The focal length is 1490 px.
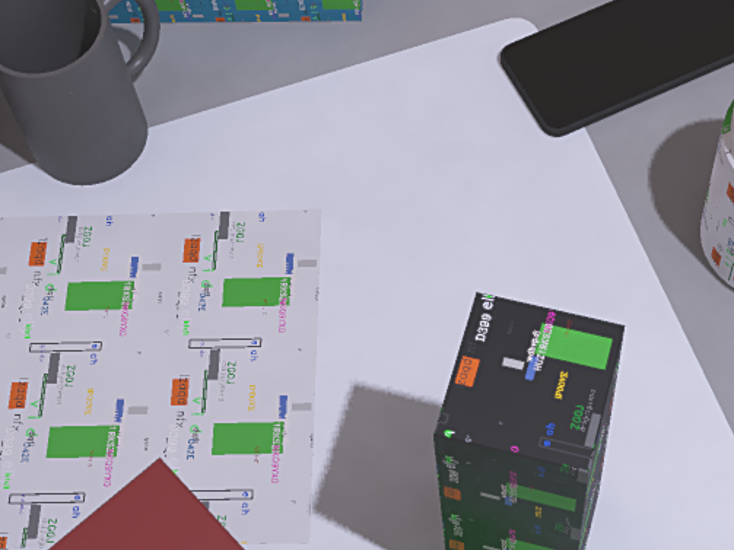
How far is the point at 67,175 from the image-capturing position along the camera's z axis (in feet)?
3.013

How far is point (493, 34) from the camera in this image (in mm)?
958

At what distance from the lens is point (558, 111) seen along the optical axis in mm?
915

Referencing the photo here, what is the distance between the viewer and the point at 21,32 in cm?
89.0

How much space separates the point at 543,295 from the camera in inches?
34.00

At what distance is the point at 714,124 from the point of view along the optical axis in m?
0.913

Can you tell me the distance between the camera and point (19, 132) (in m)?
0.951

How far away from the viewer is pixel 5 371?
2.847ft

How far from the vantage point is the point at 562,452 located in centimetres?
60.1
